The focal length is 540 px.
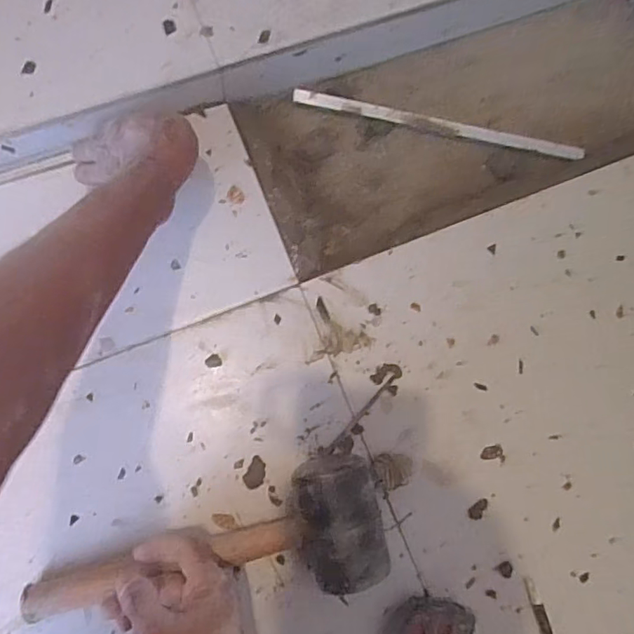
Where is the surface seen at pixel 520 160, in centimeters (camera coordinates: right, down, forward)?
(21.5, -16.6, 57.1)

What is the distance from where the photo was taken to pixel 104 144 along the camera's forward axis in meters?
0.459

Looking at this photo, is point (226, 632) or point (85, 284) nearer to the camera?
point (85, 284)

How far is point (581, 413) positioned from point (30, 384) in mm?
485

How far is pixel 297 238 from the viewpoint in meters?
0.535

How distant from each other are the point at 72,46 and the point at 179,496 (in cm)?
41.2

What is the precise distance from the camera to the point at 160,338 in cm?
50.5

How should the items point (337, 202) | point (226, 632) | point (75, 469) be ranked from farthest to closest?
point (337, 202) → point (75, 469) → point (226, 632)

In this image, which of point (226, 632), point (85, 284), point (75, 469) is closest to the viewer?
point (85, 284)

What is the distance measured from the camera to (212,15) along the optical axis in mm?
494

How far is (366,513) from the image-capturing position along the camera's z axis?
442 millimetres

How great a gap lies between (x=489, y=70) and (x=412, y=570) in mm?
522

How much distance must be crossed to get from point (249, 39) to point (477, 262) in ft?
0.995

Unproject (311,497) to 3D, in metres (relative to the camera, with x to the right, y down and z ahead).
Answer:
(-0.005, 0.145, 0.435)

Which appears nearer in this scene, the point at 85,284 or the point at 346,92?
the point at 85,284

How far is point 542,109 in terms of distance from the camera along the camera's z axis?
0.592m

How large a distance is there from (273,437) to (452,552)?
19.8 cm

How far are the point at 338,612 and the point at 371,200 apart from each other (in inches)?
15.62

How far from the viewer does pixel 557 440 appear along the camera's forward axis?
52.2 cm

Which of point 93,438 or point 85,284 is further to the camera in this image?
point 93,438

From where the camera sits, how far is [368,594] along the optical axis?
0.490 metres

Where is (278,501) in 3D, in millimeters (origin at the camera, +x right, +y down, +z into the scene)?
(-35, 167, 492)

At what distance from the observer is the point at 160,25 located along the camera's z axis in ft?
1.601
